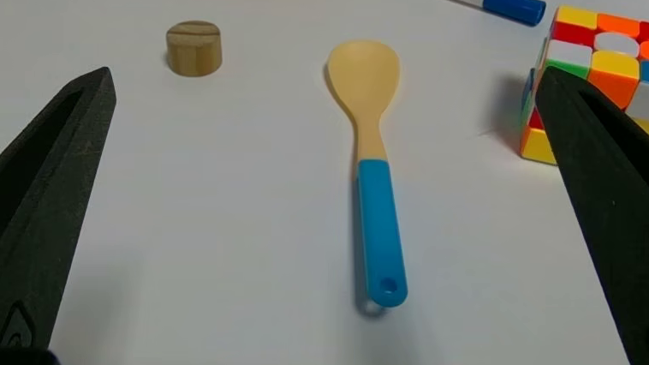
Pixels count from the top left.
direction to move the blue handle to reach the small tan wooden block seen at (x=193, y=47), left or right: left
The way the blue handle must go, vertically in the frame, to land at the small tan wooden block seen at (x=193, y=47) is up.
